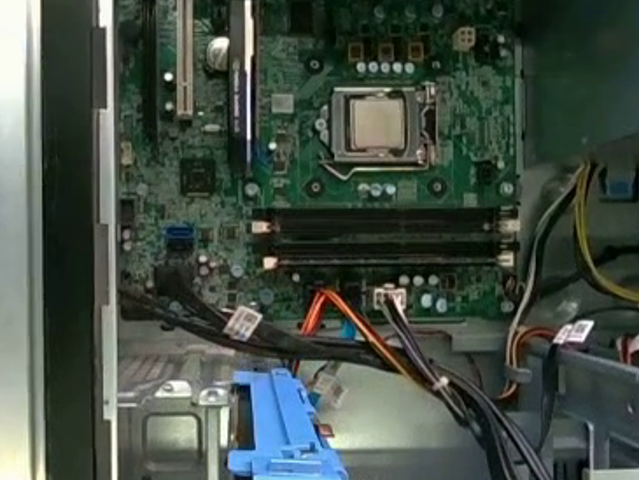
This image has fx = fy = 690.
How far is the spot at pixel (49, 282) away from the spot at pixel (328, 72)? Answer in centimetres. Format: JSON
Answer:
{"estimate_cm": 24}
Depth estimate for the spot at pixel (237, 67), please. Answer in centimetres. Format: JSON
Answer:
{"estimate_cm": 35}
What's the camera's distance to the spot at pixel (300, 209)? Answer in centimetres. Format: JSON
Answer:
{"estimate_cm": 42}
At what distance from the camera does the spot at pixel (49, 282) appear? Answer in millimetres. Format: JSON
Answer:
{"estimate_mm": 252}
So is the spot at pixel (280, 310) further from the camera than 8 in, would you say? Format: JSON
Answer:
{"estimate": true}
